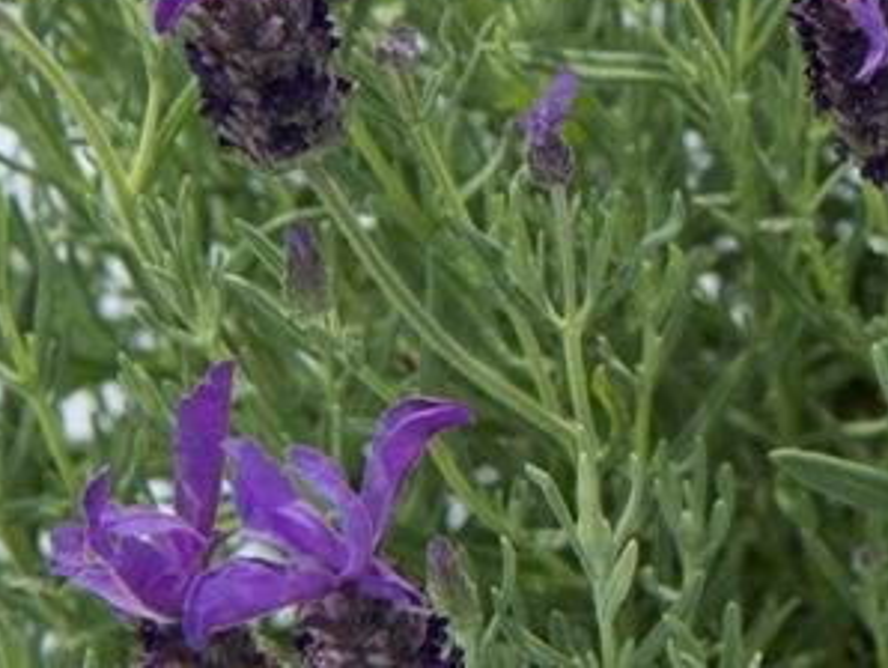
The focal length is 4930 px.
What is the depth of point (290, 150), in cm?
44.9
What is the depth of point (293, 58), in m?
0.444
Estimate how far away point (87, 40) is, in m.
0.589
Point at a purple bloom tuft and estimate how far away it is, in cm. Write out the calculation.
Position in the image: (317, 523)
Opposite edges: (186, 636), (457, 404)
Size in the image = √((457 − 186)² + (636 − 404)²) = 357 px
Actual size ≈ 3.0 cm
Depth = focal length × actual size / size in the image = 4930 × 3.0 / 357 = 41.4 cm
